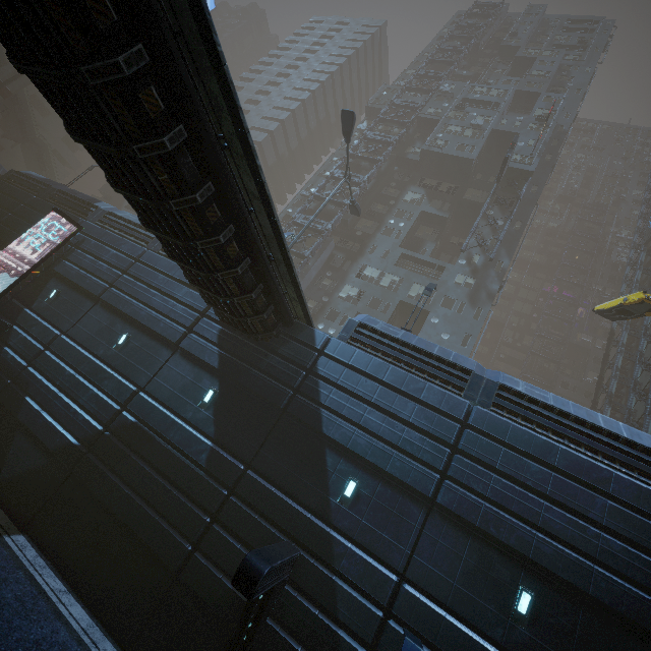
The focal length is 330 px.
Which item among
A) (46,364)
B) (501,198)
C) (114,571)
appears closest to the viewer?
(114,571)

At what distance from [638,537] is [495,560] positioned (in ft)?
13.0

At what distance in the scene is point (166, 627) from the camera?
9836mm

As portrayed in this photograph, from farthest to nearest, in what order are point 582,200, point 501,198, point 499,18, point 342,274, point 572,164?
point 572,164
point 582,200
point 499,18
point 501,198
point 342,274

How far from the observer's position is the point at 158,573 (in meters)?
10.6

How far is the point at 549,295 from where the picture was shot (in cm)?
5519

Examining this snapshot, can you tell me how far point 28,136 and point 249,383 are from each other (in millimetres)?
49339

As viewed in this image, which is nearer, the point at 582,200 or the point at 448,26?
the point at 448,26

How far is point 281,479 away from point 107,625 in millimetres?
6602

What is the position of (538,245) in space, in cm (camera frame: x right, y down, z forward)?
(4065, -1523, 6209)

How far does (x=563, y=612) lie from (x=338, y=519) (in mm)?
6448

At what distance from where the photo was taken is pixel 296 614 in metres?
9.40

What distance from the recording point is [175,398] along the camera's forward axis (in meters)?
13.6

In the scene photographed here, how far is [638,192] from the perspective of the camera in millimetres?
65250

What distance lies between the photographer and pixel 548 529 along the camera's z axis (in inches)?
377

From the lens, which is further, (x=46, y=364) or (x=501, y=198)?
(x=501, y=198)

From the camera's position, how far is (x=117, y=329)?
1587 cm

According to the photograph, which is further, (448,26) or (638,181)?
(638,181)

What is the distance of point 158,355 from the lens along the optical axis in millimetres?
14773

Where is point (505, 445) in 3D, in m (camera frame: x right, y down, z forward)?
(6.04, 4.02, 10.95)

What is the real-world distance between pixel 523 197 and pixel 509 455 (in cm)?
3429

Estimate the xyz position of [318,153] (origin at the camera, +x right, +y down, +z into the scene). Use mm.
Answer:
(-1244, -32427, 61219)

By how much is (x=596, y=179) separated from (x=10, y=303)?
93.8 m
